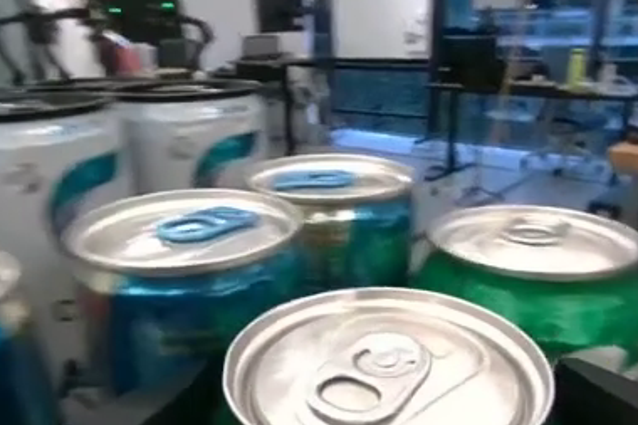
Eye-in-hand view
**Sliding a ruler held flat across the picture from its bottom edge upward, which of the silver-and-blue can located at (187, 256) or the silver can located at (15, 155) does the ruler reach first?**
the silver-and-blue can

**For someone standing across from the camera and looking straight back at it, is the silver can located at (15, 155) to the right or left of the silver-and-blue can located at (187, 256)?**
right

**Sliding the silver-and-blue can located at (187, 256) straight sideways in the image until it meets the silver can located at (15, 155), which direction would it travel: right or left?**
left

